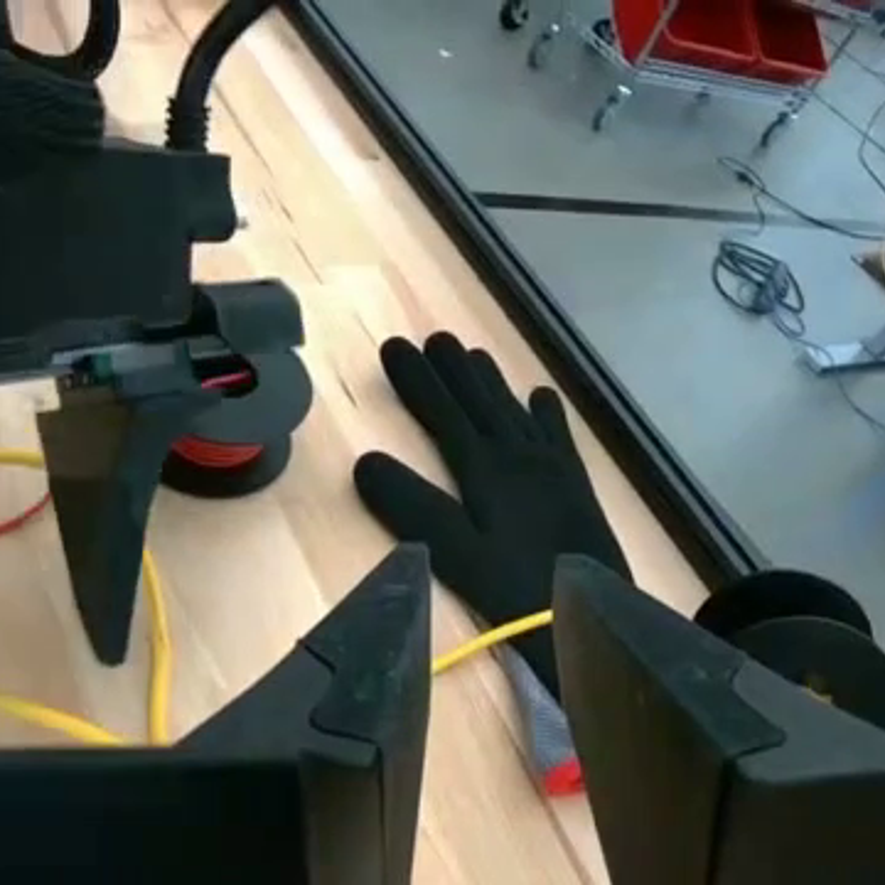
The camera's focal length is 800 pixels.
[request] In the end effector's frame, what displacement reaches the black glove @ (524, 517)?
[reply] Right: 32 mm, down: 90 mm and forward: 209 mm.
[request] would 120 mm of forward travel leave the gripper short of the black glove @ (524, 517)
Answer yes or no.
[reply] Yes.
